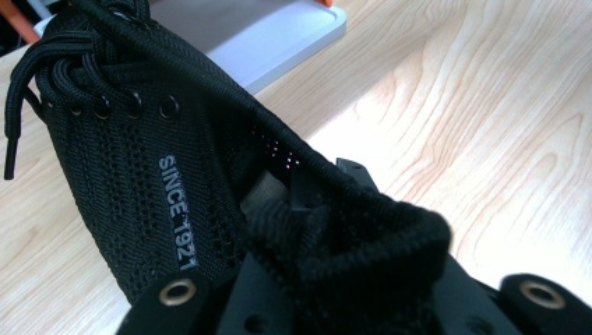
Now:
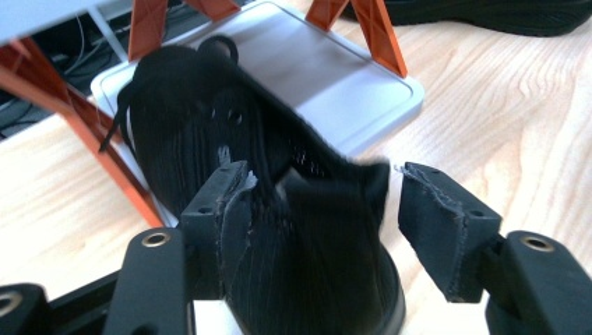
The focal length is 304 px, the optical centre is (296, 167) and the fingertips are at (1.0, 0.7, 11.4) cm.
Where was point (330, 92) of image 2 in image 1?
[263, 23]
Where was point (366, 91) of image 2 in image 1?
[297, 19]
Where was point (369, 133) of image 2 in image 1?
[298, 49]
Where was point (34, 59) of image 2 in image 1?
out of view
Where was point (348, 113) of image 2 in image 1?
[280, 36]
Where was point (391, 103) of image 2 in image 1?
[318, 27]
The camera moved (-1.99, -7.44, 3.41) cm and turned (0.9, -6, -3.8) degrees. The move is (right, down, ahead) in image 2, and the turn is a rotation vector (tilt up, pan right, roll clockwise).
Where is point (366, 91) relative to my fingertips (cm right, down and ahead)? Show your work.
In image 1: (297, 19)
Lens distortion: small
Without the rotation = (297, 19) rotated by (-0.9, 6, 3.8) degrees = (338, 25)
Parallax in y = 25 - 91 = -66 px
Pixels from centre = 25 - 167 = -142 px
Depth = (focal length * move down - pixels from centre * move ahead) / parallax = (304 * (-7.44) - (-142) * 3.41) / (-66) = (-2261.76 - (-484.22)) / (-66) = -1777.54 / (-66) = 26.9 cm
Right of the camera = (x - centre x) * depth / focal length = (366 - 296) * 26.9 / 304 = 6.2 cm
Down from the camera = (y - centre y) * depth / focal length = (91 - 167) * 26.9 / 304 = -6.7 cm
From the fingertips = (right, down, depth) - fingertips = (6.2, -6.7, 26.9) - (1.0, 0.7, 11.4) = (5.2, -7.4, 15.5) cm
If I closed now, would that point be between the fingertips? no
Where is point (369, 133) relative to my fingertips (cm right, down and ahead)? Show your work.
In image 1: (298, 49)
Lens distortion: small
Without the rotation = (298, 49) rotated by (-0.9, 6, 3.8) degrees = (338, 55)
Parallax in y = 55 - 133 = -78 px
Pixels from centre = 55 - 167 = -112 px
Depth = (focal length * move down - pixels from centre * move ahead) / parallax = (304 * (-7.44) - (-112) * 3.41) / (-78) = (-2261.76 - (-381.92)) / (-78) = -1879.84 / (-78) = 24.1 cm
Right of the camera = (x - centre x) * depth / focal length = (369 - 296) * 24.1 / 304 = 5.8 cm
Down from the camera = (y - centre y) * depth / focal length = (133 - 167) * 24.1 / 304 = -2.7 cm
From the fingertips = (right, down, depth) - fingertips = (5.8, -2.7, 24.1) - (1.0, 0.7, 11.4) = (4.8, -3.4, 12.7) cm
If I closed now, would that point be between the fingertips? no
